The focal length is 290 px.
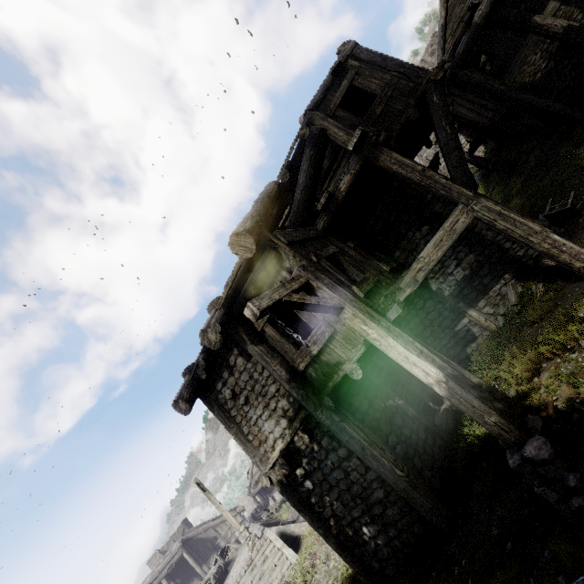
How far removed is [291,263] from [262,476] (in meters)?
5.38

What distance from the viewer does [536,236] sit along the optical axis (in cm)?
577

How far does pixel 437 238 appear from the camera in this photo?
6.66 meters

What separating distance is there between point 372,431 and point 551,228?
6.86 m

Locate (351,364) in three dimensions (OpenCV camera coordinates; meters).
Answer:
(1.14, 1.39, 5.58)

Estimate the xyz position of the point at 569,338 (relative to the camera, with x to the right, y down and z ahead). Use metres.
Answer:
(4.68, 0.78, 4.91)

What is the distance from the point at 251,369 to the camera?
7.06 m

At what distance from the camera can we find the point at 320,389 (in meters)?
6.27

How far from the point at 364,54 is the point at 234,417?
10895mm

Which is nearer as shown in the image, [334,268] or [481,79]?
[334,268]

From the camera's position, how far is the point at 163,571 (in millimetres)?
26047

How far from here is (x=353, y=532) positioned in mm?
6430

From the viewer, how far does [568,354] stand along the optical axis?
5.00 metres

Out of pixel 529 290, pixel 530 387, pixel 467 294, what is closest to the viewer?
pixel 530 387

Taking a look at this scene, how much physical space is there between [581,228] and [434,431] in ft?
19.7

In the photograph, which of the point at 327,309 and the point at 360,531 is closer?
the point at 327,309

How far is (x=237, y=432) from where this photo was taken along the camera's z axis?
7641 millimetres

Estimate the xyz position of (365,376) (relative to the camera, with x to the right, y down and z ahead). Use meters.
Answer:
(1.89, 2.17, 7.52)

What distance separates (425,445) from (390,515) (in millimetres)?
1567

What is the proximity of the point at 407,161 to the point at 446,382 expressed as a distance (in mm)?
5182

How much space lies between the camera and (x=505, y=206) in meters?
7.77

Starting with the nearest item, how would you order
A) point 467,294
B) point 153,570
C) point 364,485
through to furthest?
point 364,485, point 467,294, point 153,570

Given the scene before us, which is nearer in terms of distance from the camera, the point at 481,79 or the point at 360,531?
the point at 360,531
